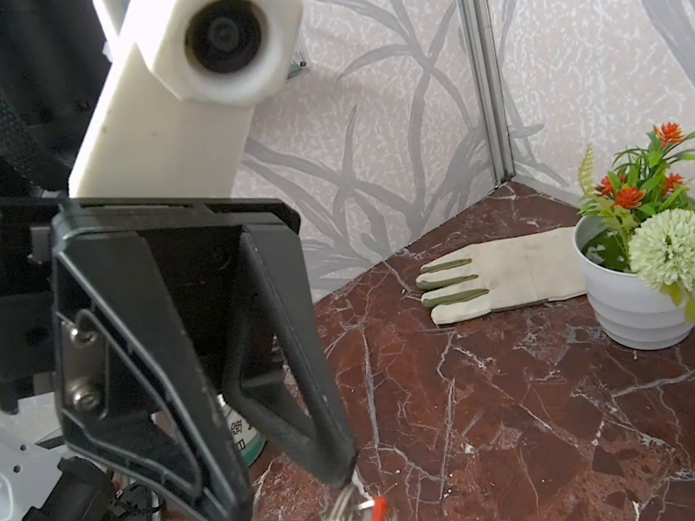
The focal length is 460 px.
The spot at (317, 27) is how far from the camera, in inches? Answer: It's 27.5 inches away.
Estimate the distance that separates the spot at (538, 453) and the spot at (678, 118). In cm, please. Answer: About 40.8 centimeters apart.
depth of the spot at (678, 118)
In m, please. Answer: Its depth is about 0.544 meters.
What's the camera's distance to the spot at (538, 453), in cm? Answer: Estimated at 44.1 centimeters.
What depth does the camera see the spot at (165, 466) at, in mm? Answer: Approximately 120 millimeters.
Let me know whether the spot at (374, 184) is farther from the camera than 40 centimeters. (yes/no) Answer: yes
